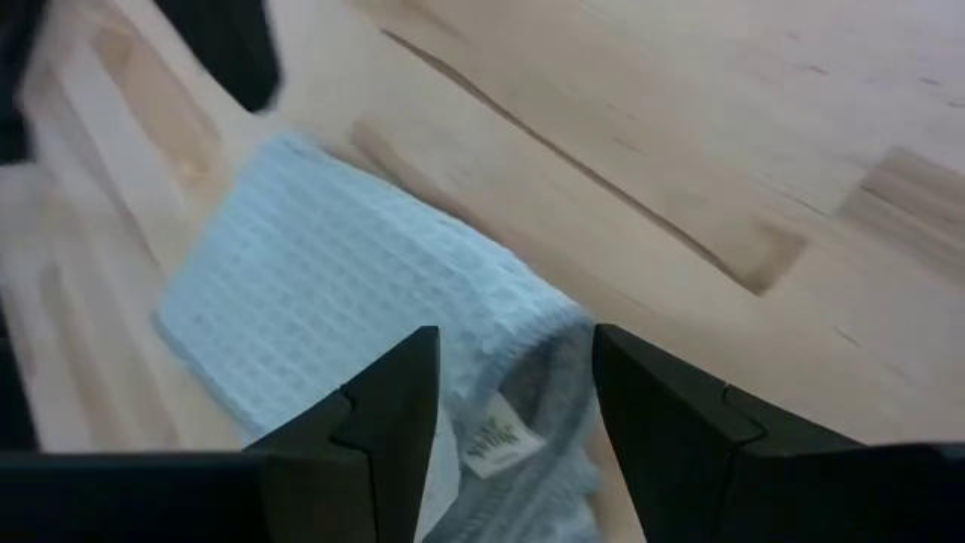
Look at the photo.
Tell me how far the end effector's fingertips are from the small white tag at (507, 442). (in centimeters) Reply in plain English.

From the end effector fingertips to the small white tag at (507, 442) it is 3.2 cm.

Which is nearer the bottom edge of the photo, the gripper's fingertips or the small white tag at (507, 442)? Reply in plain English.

The small white tag at (507, 442) is nearer the bottom of the photo than the gripper's fingertips.

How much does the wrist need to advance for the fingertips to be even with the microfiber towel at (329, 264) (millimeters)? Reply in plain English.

Depth-wise, along the approach, the microfiber towel at (329, 264) lies in front of the fingers by 54 mm.

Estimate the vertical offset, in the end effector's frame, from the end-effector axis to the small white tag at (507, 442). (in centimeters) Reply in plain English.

The gripper's vertical error to the small white tag at (507, 442), expressed in its own frame, is 3.1 cm down.

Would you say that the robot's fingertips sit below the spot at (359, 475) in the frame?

No.

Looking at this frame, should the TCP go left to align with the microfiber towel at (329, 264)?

yes

